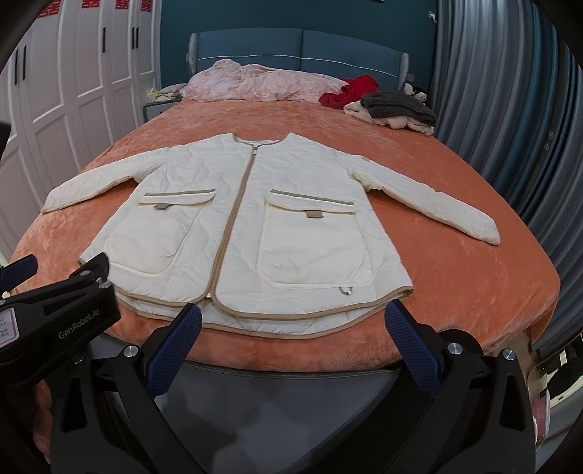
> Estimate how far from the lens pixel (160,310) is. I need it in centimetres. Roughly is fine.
23 cm
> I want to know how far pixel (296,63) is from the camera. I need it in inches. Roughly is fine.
57 in
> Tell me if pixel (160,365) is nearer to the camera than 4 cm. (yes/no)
no
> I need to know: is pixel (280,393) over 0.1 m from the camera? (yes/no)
yes
